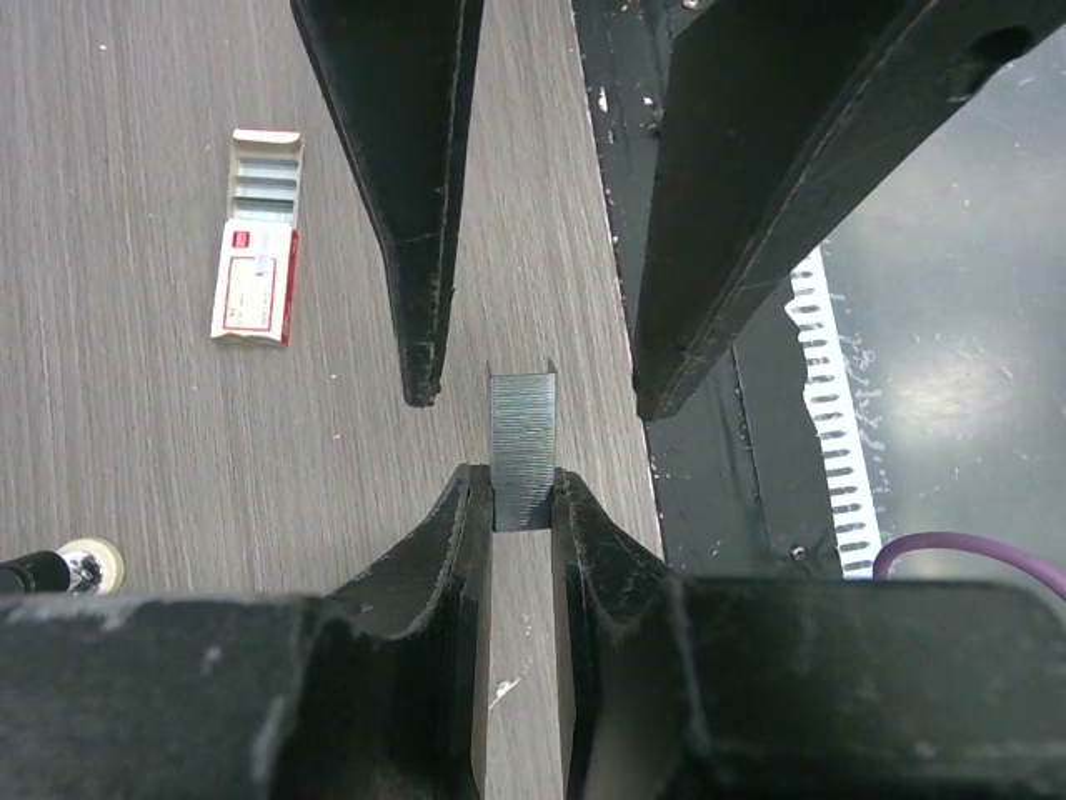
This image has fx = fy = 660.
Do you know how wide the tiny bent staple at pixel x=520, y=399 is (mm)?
Probably around 12 mm.
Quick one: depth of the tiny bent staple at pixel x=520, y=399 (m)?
0.122 m, roughly.
